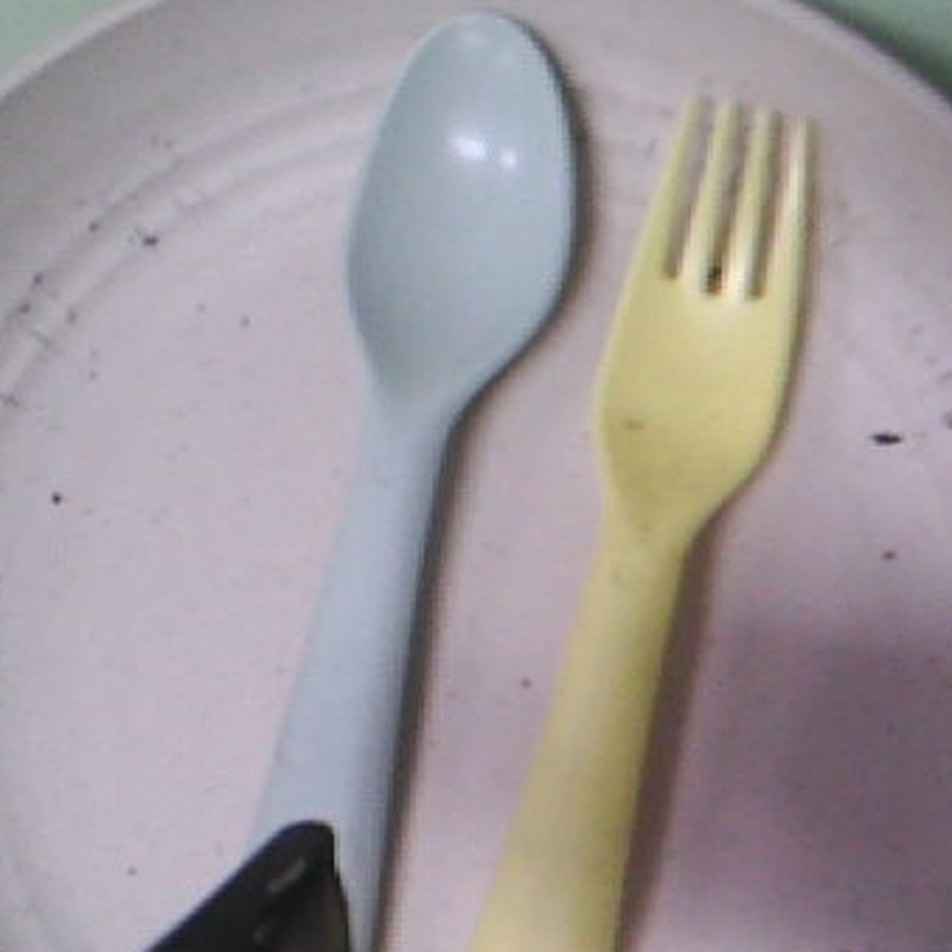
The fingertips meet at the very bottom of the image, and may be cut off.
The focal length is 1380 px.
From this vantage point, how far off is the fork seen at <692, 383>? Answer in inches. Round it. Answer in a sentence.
In this image, the depth of the fork seen at <692, 383> is roughly 7 inches.

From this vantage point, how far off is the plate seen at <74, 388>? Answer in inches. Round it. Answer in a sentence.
In this image, the depth of the plate seen at <74, 388> is roughly 8 inches.

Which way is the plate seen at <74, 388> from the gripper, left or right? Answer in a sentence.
To line up with the plate seen at <74, 388>, the gripper must shift left.

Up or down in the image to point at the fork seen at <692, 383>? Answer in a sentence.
To point right at the fork seen at <692, 383>, the image-frame shift for the gripper is up.

